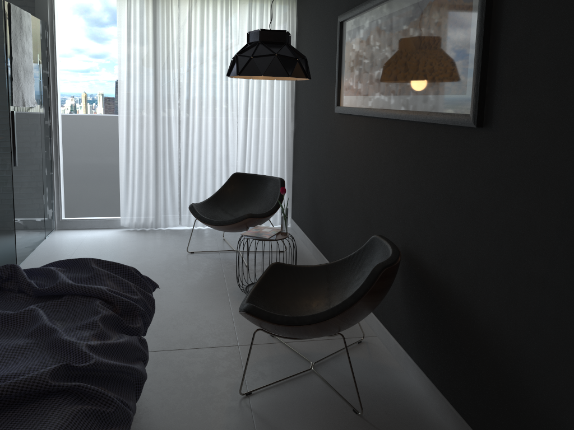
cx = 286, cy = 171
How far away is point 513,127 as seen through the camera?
179 cm

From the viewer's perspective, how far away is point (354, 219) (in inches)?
137

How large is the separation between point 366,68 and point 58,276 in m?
2.18

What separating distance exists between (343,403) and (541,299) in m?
1.14

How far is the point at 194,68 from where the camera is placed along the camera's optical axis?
5.15 metres

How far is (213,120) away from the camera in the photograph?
5237 mm

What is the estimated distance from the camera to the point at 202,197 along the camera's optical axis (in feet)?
17.7

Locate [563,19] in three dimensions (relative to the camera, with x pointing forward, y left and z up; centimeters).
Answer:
(155, -86, 47)

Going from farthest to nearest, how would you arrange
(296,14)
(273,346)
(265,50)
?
1. (296,14)
2. (265,50)
3. (273,346)

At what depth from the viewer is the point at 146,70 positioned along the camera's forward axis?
5092 millimetres

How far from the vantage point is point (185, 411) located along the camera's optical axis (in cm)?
226

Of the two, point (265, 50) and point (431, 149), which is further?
point (265, 50)

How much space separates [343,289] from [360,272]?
13cm

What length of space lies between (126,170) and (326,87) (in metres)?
2.33

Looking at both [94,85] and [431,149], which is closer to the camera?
[431,149]

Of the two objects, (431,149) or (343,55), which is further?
(343,55)

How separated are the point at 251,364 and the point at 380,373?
0.69 meters

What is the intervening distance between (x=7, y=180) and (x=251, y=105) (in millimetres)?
2436

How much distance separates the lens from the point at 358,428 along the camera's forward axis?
2175 millimetres

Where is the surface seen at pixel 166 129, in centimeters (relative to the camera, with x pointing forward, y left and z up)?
(522, 127, 44)

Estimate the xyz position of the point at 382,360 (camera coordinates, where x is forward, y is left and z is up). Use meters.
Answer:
(2.75, -0.53, -1.06)

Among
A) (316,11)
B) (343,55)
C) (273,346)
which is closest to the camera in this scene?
(273,346)

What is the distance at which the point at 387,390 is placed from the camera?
2.47m
